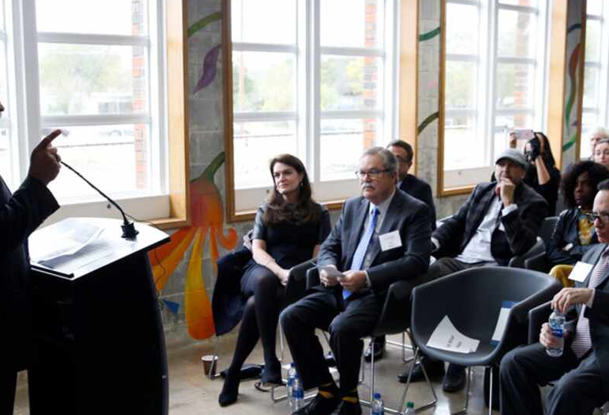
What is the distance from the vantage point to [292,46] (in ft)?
22.8

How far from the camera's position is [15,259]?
9.70ft

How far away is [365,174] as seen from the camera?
466 cm

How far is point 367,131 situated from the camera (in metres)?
7.69

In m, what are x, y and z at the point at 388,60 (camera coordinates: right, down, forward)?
(0.74, -1.29, 7.75)

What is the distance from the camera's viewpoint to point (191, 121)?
19.7 feet

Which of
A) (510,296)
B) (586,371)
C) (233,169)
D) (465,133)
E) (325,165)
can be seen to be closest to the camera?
(586,371)

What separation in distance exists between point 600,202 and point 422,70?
4198 mm

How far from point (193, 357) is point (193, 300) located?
457 mm

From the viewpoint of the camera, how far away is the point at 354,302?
4.59 metres

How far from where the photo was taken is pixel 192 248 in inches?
239

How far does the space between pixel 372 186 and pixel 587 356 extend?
4.92ft

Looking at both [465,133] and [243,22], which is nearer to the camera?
[243,22]

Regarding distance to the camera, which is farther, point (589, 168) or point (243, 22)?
point (243, 22)

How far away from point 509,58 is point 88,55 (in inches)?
193

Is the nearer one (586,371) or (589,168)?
(586,371)

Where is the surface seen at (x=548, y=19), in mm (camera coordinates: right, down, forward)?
(2647, -2037, 9521)

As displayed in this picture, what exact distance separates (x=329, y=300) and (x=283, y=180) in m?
0.79

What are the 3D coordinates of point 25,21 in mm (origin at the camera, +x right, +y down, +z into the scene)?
(-1684, -1120, 5436)

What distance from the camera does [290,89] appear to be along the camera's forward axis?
701cm

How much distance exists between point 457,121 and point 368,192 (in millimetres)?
4100

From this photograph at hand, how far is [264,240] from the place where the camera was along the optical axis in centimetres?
522

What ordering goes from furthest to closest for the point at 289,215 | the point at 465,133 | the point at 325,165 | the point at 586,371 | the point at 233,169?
the point at 465,133
the point at 325,165
the point at 233,169
the point at 289,215
the point at 586,371
